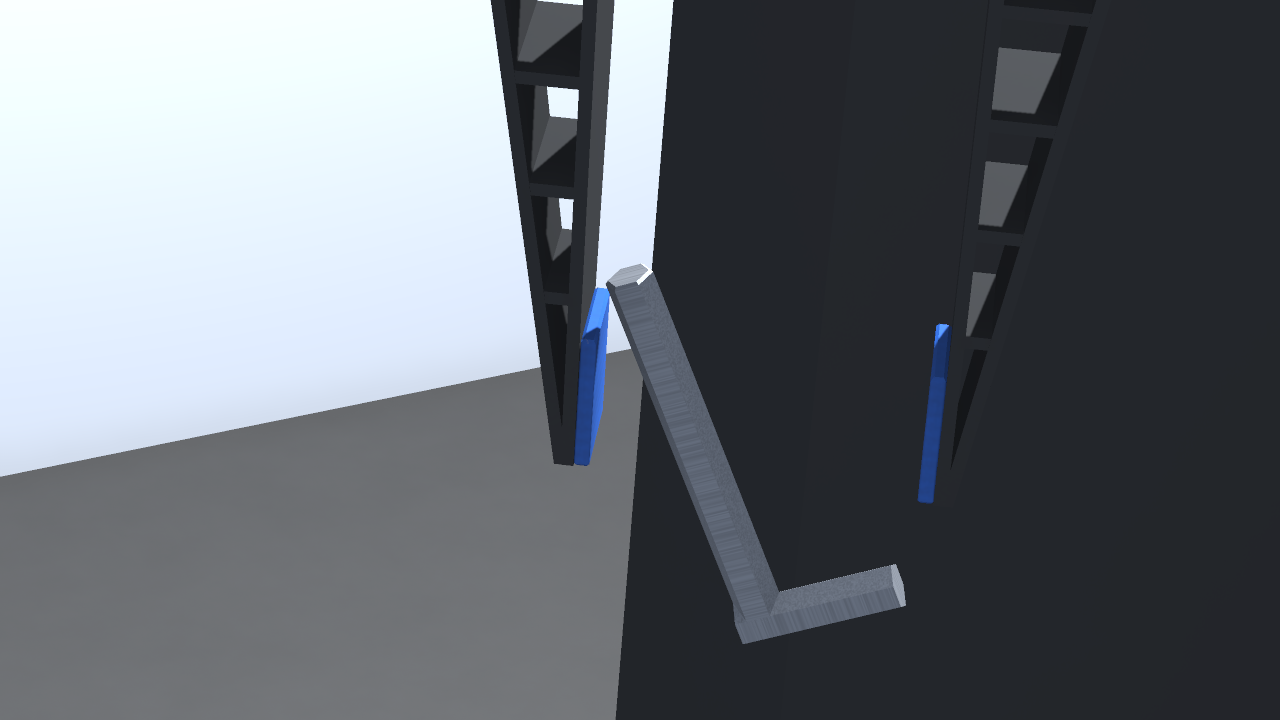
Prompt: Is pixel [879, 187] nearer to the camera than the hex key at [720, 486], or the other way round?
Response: the hex key at [720, 486]

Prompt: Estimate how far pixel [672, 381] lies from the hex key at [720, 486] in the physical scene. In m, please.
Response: 0.019 m

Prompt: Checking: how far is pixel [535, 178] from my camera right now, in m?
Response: 0.572 m

